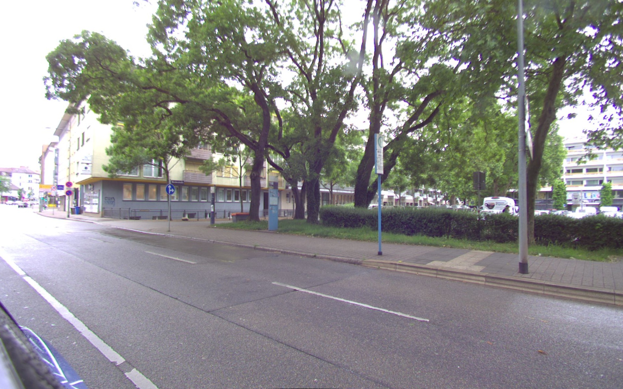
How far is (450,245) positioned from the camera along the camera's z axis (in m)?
10.6

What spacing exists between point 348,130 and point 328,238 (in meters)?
10.6

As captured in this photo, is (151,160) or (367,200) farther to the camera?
(151,160)

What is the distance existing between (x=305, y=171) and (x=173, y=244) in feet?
26.8

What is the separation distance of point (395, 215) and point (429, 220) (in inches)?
60.9

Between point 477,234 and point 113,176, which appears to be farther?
point 113,176

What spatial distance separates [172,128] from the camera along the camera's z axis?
79.2ft

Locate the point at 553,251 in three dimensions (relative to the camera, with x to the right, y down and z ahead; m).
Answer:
(6.91, 1.58, 9.07)

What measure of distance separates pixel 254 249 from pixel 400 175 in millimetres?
14040

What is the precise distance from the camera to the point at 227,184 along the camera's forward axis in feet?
139

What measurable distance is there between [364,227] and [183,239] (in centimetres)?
853

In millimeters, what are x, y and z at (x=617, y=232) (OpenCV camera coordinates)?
(10229, 1265, 10653)

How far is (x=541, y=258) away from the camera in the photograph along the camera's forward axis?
27.4 ft

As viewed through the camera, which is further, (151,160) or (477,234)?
(151,160)

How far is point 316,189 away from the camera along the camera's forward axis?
20420 mm

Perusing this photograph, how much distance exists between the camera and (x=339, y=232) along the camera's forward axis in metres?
14.3

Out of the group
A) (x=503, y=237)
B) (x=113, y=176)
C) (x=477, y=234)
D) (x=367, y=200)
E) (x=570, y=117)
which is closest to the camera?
(x=503, y=237)

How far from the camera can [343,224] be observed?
16.7 m

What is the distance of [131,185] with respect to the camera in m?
34.3

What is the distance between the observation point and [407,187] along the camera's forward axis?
75.1 ft

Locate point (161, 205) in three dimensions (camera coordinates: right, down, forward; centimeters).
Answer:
(-1639, 129, 3658)

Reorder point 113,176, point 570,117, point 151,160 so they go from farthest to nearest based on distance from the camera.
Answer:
point 151,160
point 113,176
point 570,117

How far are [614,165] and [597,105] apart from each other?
290 ft
